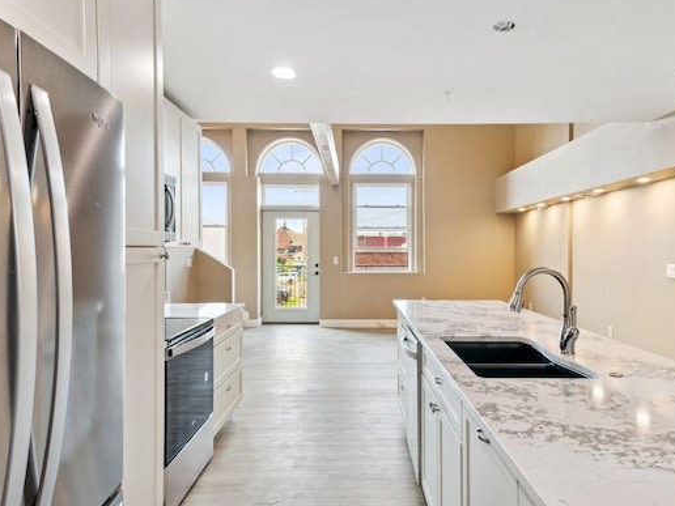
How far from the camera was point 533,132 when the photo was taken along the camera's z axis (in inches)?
248

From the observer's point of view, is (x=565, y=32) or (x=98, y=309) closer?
(x=98, y=309)

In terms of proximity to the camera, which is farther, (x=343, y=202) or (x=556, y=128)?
(x=343, y=202)

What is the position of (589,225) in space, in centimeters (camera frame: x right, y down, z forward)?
(308, -33, 487)

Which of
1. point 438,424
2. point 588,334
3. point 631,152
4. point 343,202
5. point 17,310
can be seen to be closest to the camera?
point 17,310

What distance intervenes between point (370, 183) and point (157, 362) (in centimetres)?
592

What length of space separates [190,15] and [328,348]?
14.3 feet

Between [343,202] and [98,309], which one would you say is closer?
[98,309]

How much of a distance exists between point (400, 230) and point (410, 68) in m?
4.92

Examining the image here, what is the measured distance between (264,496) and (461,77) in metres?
2.76

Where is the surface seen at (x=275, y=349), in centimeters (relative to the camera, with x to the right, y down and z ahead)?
(-83, 131, 558)

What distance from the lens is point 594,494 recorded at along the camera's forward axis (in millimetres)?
679

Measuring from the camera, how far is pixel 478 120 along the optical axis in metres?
3.63

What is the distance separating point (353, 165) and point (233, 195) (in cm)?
213

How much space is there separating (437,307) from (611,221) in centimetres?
285

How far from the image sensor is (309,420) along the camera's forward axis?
320 cm

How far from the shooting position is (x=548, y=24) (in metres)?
1.98

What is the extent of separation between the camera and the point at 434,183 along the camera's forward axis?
23.2 feet

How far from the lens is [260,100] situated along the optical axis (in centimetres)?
321

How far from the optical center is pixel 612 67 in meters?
2.43

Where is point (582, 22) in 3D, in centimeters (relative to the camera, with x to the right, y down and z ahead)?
(119, -111, 195)

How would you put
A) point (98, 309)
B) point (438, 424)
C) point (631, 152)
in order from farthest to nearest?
1. point (631, 152)
2. point (438, 424)
3. point (98, 309)

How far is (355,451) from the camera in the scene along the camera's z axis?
2.67 meters
